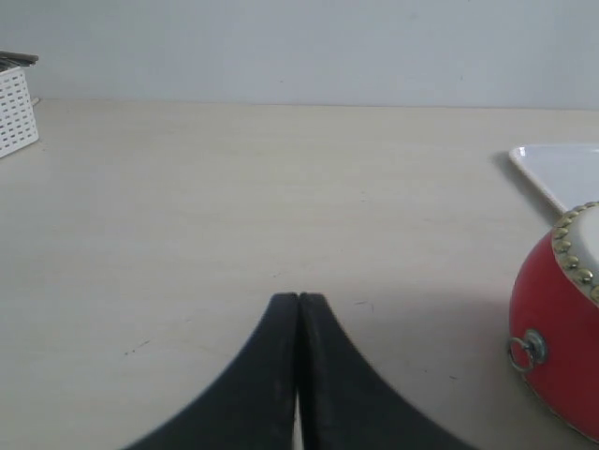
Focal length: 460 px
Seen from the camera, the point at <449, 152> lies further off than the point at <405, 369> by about 25.1 cm.
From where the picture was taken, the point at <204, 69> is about 64.5 cm away.
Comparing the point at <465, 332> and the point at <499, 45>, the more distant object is the point at <499, 45>.
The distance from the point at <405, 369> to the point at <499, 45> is 49.1 cm.
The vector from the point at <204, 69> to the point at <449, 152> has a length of 34.8 cm.
